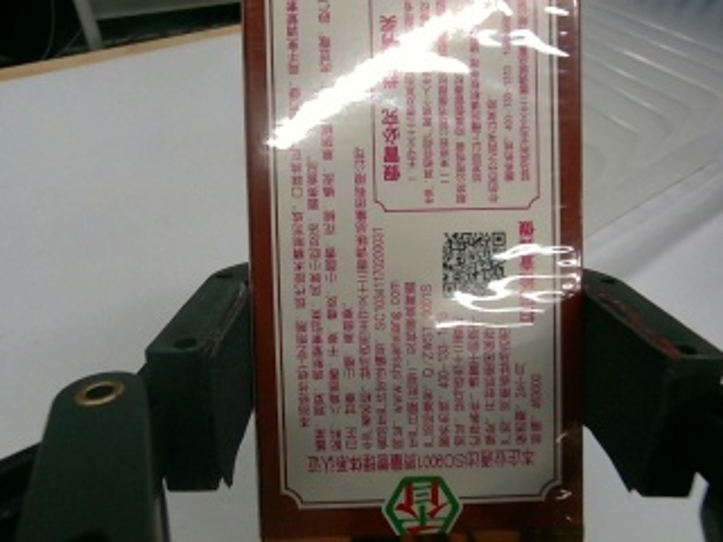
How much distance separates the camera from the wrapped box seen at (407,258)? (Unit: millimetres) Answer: 78 millimetres
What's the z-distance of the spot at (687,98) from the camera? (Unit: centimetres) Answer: 27.7 centimetres
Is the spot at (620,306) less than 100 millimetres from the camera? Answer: yes
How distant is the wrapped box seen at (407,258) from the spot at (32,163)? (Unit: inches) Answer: 11.5 inches
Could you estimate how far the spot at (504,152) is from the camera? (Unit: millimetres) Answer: 77 millimetres
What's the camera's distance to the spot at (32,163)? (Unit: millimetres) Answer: 284 millimetres
